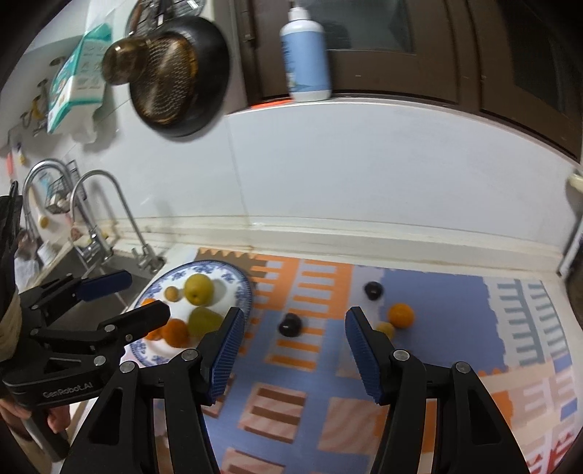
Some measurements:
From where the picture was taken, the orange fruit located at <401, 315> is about 24.3 centimeters away.
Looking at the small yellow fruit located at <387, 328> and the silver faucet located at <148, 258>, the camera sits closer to the small yellow fruit.
